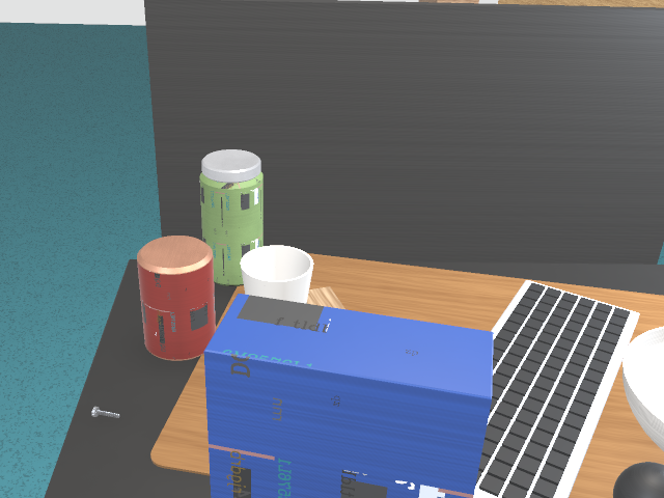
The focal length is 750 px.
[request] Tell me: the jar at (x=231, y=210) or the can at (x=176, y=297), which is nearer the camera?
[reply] can
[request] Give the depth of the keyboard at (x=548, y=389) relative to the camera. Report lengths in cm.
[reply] 72.2
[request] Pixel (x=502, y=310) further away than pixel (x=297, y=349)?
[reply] Yes
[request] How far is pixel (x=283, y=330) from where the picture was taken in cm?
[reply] 44.2
